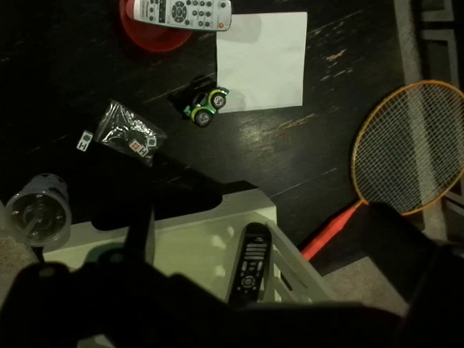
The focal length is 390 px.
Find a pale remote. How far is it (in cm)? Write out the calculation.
Location: (184, 14)
Endpoints: (126, 6), (231, 16)
Apparent size = √((231 - 126)² + (16 - 6)²) = 105 px
Actual size ≈ 16.6 cm
Distance from the camera = focal length · actual size / apparent size = 390 · 16.6 / 105 = 61.7 cm
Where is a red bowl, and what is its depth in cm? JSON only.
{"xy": [156, 41], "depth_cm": 64.6}
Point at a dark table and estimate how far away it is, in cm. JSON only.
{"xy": [264, 142], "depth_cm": 77.0}
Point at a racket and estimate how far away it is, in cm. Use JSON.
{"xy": [414, 148], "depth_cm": 84.4}
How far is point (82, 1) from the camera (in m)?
0.622
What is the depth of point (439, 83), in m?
0.800
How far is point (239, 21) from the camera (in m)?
0.678
